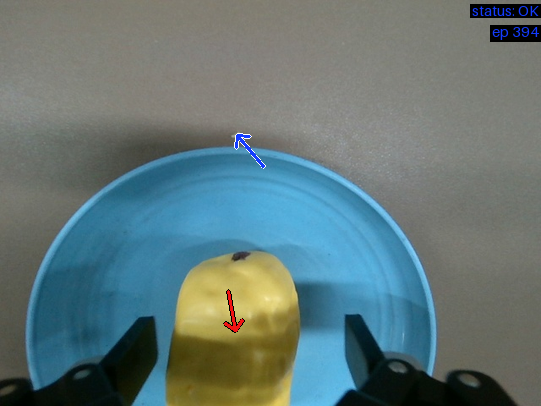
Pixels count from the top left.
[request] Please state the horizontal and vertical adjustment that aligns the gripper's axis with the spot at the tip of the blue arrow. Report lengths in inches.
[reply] Left by 0.3 inches, up by 3.7 inches
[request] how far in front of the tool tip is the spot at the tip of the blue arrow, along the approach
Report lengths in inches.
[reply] 0.4 inches
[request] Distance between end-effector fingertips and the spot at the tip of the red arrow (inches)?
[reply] 1.6 inches
